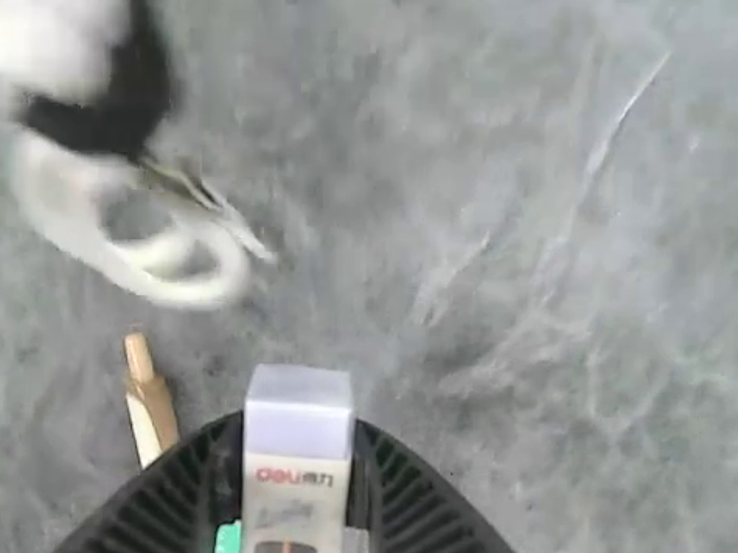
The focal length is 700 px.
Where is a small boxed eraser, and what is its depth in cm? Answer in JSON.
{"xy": [292, 536], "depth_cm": 12.1}
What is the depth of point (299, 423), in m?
0.117
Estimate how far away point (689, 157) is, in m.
0.188
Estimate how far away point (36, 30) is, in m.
0.182
